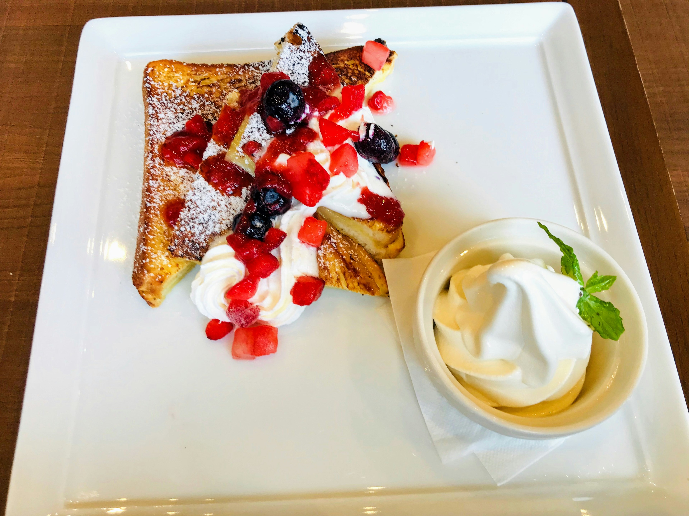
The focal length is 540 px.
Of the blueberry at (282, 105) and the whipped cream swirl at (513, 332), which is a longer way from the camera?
The blueberry, it's more distant.
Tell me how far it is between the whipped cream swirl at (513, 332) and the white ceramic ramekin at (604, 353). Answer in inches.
Looks like 1.6 in.
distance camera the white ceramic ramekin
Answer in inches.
Around 7.9 in.
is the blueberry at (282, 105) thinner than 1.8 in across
yes
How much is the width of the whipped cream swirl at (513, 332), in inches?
The whipped cream swirl at (513, 332): about 2.3 in.
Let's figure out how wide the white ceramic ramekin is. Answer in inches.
My estimate is 3.4 in.
